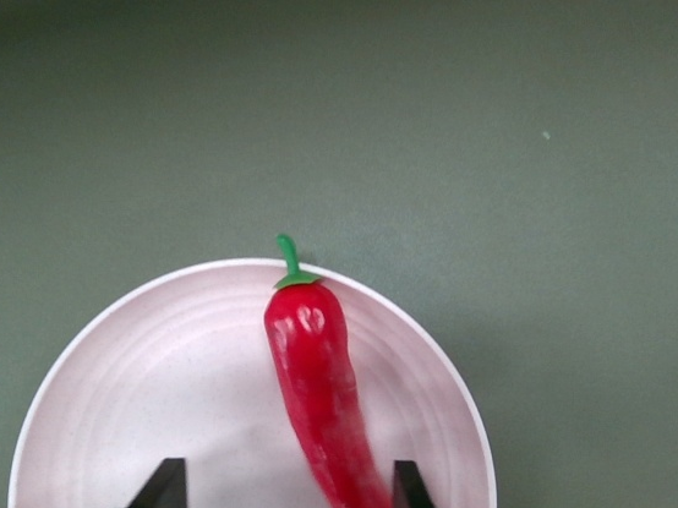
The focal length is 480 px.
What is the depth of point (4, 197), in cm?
23.1
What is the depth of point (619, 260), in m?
0.218
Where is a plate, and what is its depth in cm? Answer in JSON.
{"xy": [158, 367], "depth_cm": 21.4}
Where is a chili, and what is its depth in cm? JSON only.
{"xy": [322, 399], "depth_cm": 18.9}
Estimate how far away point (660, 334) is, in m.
0.215
